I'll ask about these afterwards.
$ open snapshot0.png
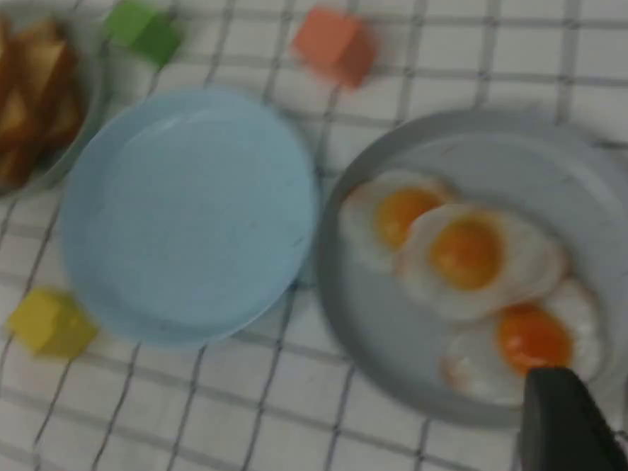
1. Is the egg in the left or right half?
right
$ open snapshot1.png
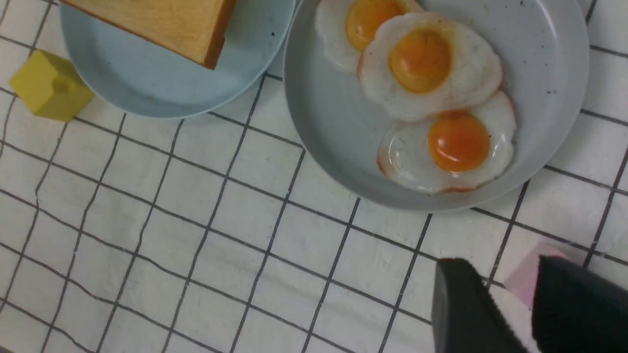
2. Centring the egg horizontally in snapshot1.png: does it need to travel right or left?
left
